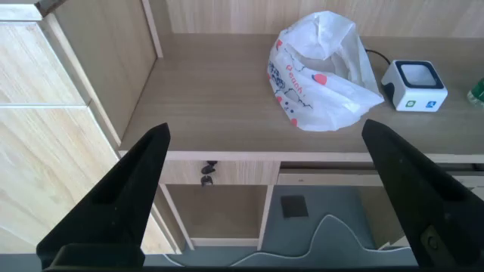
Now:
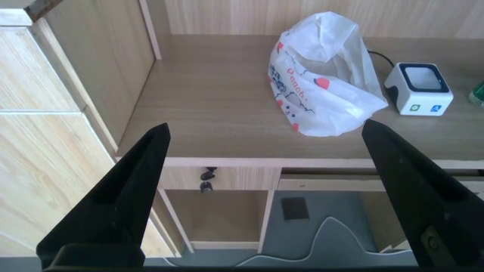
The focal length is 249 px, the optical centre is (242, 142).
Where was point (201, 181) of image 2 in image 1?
[202, 175]
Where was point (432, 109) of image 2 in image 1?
[428, 105]
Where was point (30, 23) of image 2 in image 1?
[40, 18]
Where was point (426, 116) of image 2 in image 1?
[421, 112]
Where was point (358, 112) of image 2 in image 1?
[354, 107]
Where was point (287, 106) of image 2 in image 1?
[286, 102]
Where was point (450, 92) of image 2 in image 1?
[444, 88]
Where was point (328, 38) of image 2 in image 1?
[326, 36]
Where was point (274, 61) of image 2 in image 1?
[273, 58]
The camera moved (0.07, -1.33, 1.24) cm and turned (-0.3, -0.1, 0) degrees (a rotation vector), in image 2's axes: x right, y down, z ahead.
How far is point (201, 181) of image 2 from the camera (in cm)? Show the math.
Same point in image 1: (202, 175)
Lens distortion: small
Without the rotation = (202, 175) rotated by (0.3, 0.1, 0) degrees = (202, 174)
Shift in y = 174 − 181 = -7 px, too small to triangulate
Depth ≈ 54.5 cm
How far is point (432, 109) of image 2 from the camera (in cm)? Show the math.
Same point in image 1: (428, 105)
Lens distortion: small
Without the rotation = (428, 105) rotated by (0.3, 0.1, 0) degrees = (429, 104)
Shift in y = 104 − 109 = -5 px, too small to triangulate
Depth ≈ 53.2 cm
